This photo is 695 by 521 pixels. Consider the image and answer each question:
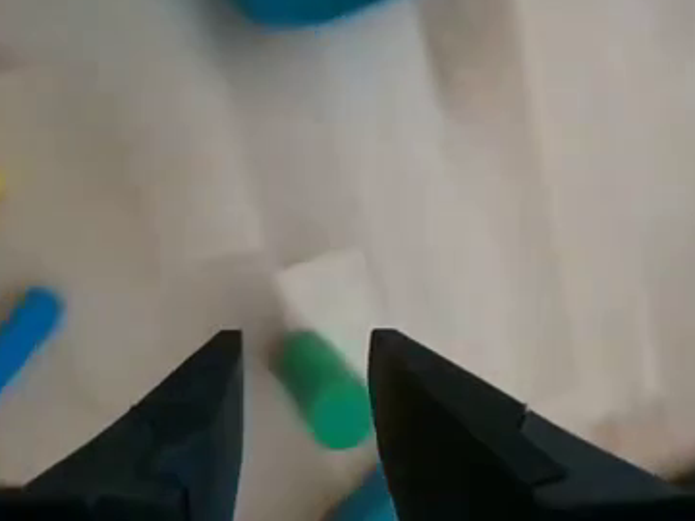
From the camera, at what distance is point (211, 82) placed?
0.255 meters

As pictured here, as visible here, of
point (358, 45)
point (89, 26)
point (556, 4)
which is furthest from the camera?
point (556, 4)

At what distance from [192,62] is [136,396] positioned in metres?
0.147

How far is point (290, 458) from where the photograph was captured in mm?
303

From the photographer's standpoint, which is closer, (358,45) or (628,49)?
(358,45)

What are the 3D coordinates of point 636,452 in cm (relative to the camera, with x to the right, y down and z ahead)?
(15.6, 10.5, 37.2)

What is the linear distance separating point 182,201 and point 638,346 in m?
0.251

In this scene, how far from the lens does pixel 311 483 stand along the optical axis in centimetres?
31.0

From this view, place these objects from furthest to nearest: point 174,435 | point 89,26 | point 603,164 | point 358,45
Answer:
point 603,164 → point 358,45 → point 89,26 → point 174,435

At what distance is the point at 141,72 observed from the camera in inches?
9.66

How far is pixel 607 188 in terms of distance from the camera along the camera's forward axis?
33.0 centimetres

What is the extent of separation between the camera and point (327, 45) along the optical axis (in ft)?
0.881

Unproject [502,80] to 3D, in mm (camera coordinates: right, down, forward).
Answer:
(69, -82, 299)

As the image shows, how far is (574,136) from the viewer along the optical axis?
318 millimetres

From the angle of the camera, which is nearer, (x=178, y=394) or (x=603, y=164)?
(x=178, y=394)

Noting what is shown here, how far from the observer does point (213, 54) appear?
9.98 inches

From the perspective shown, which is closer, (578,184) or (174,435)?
(174,435)

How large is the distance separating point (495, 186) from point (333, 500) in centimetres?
17.2

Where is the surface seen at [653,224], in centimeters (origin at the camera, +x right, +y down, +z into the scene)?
(15.2, -1.8, 34.3)

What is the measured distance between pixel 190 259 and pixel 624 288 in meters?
0.223

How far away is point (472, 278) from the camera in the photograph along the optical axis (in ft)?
1.036

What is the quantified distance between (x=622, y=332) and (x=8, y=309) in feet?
0.992

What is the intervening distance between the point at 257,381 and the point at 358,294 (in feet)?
0.202
